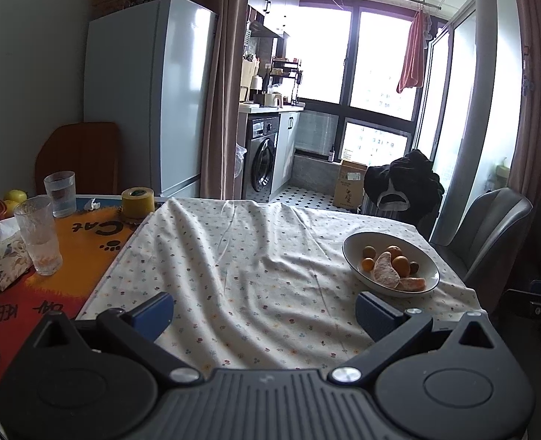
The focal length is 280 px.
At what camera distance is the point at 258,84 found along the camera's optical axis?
2.173 metres

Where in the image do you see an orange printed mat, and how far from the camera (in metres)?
[83, 237], 0.484 metres

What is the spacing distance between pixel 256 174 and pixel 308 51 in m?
1.710

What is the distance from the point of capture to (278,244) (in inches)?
22.00

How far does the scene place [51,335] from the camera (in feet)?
0.213

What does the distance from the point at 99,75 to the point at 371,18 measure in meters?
2.648

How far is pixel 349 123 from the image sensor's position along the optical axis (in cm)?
278.9

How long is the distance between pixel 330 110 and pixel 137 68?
2.289 metres

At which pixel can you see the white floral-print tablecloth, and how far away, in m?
(239, 263), 0.483 m

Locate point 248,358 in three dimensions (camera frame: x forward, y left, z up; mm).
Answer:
(305, 26, -167)

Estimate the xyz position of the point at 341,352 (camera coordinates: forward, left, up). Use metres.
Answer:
(0.327, -0.095, -0.174)

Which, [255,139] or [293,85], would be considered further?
[293,85]

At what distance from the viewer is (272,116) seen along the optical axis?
82.27 inches

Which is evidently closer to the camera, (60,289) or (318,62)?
(60,289)

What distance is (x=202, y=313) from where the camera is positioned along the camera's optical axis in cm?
36.4

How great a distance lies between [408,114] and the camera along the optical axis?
2.495 metres

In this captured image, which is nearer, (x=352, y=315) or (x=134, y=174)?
(x=352, y=315)

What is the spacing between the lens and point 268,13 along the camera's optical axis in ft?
5.797

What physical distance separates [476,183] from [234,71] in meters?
1.411
